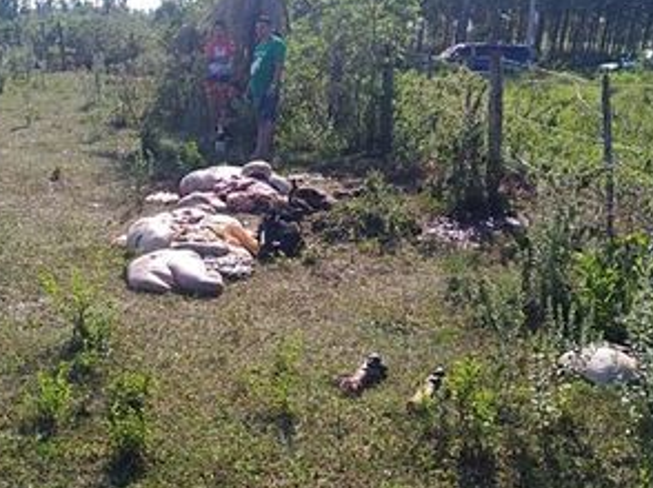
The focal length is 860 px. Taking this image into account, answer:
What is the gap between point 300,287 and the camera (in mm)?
5699

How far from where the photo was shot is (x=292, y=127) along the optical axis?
10142 millimetres

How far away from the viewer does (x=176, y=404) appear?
390cm

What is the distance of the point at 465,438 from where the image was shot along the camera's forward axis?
3717 mm

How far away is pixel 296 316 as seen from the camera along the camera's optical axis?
203 inches

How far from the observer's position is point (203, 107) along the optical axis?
11.8 m

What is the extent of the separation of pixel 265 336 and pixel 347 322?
552mm

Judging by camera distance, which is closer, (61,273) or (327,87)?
(61,273)

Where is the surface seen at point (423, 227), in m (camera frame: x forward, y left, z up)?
(6.96, -0.76, 0.14)

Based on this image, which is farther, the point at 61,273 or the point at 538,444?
the point at 61,273

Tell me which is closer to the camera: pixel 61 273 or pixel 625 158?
pixel 61 273

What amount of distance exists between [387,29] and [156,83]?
433cm

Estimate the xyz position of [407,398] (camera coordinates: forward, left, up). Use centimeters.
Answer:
(414, -38, -73)

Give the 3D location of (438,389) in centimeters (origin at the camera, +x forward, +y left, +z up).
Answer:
(400, -51, -66)

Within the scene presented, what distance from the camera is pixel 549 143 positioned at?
31.9 feet

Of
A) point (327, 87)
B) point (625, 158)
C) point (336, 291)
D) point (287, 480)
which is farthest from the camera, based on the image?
point (327, 87)

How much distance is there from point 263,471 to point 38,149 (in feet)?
25.0

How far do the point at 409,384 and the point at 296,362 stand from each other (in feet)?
1.92

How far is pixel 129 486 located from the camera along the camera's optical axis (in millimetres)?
3229

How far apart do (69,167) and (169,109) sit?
337 cm

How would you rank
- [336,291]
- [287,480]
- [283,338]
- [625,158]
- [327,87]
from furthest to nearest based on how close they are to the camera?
[327,87] → [625,158] → [336,291] → [283,338] → [287,480]

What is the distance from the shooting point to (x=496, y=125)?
7.31 m

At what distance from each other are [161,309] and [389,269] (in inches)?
69.6
